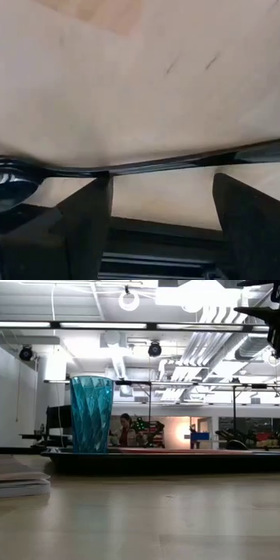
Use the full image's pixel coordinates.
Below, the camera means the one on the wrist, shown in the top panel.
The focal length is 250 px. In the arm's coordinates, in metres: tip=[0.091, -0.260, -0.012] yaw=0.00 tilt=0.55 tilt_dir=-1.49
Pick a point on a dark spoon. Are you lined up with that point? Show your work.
Dark spoon: pixel (126, 167)
Spot straight below the gripper: (166, 183)
Gap right in the image ≈ -0.016 m
Gap up in the image ≈ 0.016 m
Image right, in the arm's axes = (cos(yaw), sin(yaw)) = (cos(0.00), sin(0.00)) = (1.000, 0.000)
Image up, in the arm's axes = (-sin(yaw), cos(yaw)) = (0.000, 1.000)
Move = gap right · image right + gap up · image up = -0.016 · (1.000, 0.000) + 0.016 · (0.000, 1.000) = (-0.016, 0.016) m
Target = tip + move = (0.091, -0.260) + (-0.016, 0.016) = (0.075, -0.244) m
Distance to move = √((-0.016)² + 0.016²) = 0.023 m
Lined up (within 0.02 m)? 0.023 ≥ 0.02, so no
